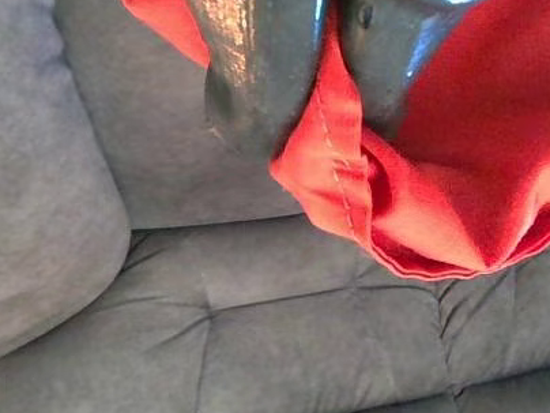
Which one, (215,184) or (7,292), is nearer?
(7,292)

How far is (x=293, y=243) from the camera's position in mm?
838

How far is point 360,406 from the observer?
33.07 inches

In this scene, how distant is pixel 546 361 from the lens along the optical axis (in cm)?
90.0

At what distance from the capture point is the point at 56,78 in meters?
0.467

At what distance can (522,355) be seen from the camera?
35.29 inches

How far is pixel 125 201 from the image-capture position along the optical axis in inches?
28.44

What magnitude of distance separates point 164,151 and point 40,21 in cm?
23.0

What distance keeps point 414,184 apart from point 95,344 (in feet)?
2.500

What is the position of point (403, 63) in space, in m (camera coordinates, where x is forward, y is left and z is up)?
(0.060, -0.015, 0.017)

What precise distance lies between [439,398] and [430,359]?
6.4 centimetres

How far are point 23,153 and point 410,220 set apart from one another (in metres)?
0.464

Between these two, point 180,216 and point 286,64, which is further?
point 180,216

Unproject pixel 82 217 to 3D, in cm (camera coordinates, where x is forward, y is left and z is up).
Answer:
(61.0, 21.5, -1.2)

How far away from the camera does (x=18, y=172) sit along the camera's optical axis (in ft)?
1.589

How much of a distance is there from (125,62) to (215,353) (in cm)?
46.3

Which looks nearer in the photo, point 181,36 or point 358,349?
point 181,36

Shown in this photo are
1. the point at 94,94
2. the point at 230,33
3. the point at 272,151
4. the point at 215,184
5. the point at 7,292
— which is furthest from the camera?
the point at 215,184

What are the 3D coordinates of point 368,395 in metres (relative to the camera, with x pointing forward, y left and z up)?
(0.843, -0.146, -0.295)

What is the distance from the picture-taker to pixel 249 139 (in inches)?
3.04

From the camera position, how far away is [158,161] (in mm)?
640

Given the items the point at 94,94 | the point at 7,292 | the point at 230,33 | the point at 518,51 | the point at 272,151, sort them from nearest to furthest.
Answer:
the point at 230,33
the point at 272,151
the point at 518,51
the point at 94,94
the point at 7,292

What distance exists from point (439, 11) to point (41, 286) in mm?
677
